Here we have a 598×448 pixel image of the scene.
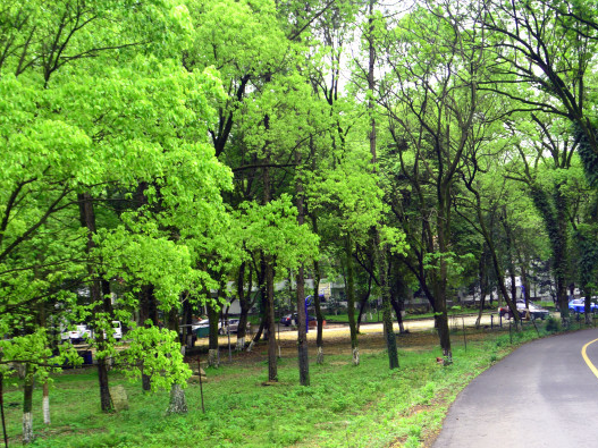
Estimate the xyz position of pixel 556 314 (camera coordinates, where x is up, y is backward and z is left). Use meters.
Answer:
(-7.03, -43.92, -20.04)

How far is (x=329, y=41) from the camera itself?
24.5 m

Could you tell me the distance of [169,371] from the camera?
33.0ft

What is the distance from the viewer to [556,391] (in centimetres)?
1294

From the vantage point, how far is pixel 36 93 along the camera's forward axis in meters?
8.31

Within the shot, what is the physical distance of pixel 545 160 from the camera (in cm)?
4099

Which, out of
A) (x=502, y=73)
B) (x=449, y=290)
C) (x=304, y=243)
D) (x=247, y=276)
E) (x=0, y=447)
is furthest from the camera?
(x=449, y=290)

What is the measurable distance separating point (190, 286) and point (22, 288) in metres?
6.12

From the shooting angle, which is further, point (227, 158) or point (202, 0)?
point (227, 158)

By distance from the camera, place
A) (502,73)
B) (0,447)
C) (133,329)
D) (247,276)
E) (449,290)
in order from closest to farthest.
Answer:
1. (133,329)
2. (0,447)
3. (502,73)
4. (247,276)
5. (449,290)

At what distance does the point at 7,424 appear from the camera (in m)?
17.9

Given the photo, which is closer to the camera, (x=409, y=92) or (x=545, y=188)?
(x=409, y=92)

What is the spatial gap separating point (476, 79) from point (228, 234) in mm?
12940

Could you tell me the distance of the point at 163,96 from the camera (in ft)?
31.6

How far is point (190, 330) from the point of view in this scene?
36.5 m

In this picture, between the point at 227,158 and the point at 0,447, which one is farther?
the point at 227,158

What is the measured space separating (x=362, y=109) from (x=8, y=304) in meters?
16.3

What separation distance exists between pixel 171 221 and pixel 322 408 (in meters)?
6.88

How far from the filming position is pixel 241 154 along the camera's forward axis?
2573 cm

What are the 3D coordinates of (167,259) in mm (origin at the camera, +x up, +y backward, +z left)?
(-660, -10871, 2334)

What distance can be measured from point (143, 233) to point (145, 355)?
3073 millimetres

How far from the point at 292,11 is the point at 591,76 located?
65.8ft

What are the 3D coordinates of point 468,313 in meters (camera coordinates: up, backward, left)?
(-9.70, -61.97, -18.34)
